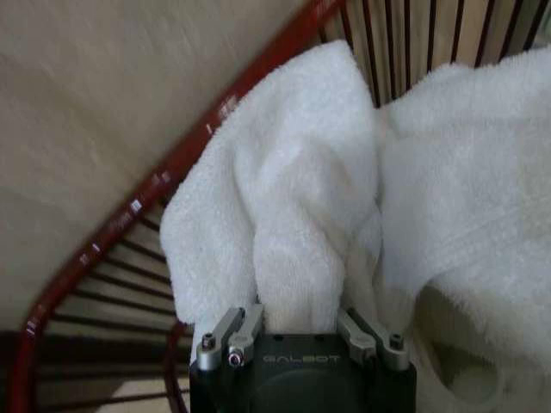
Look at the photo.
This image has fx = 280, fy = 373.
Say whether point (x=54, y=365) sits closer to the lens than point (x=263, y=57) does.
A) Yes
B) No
B
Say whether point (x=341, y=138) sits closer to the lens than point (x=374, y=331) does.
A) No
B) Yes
A
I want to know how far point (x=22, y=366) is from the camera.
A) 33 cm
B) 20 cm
B
